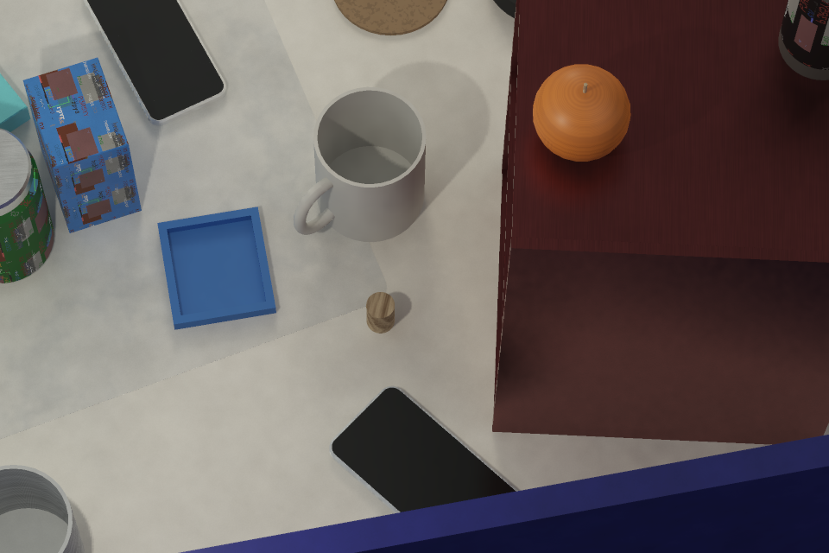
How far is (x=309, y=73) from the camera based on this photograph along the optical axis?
221.7cm

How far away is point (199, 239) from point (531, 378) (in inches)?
12.84

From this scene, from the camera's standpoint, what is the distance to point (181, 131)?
2193 millimetres

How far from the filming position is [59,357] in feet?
6.927

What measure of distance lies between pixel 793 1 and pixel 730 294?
0.671ft

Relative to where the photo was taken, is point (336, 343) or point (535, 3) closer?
point (535, 3)

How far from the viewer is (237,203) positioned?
7.111ft

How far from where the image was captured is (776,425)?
6.722 ft

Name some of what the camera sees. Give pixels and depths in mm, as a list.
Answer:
- mug [366, 155]: 2182 mm
- box [83, 144]: 2054 mm

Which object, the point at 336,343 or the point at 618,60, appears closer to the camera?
the point at 618,60

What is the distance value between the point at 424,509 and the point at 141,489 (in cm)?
49.4

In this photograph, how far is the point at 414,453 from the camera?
207.3 centimetres

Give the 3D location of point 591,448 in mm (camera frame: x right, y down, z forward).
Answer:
(138, 134, 2085)

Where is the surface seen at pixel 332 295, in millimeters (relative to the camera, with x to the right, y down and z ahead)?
(-65, 15, 2135)

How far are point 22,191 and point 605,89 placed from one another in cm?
50.5

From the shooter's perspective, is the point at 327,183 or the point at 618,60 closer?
the point at 618,60

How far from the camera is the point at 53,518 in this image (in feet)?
6.735

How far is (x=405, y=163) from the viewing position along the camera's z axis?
217.9 centimetres
